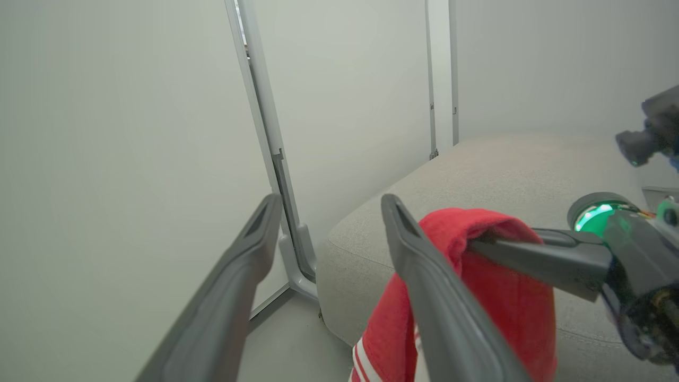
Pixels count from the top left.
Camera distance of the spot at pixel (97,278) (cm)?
48.1 centimeters.

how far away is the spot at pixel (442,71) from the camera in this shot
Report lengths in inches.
49.6 inches.

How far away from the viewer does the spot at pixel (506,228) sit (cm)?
14.6 centimeters.

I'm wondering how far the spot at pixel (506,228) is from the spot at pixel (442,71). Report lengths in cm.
131.7 centimeters.

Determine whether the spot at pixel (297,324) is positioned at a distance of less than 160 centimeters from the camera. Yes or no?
Yes.

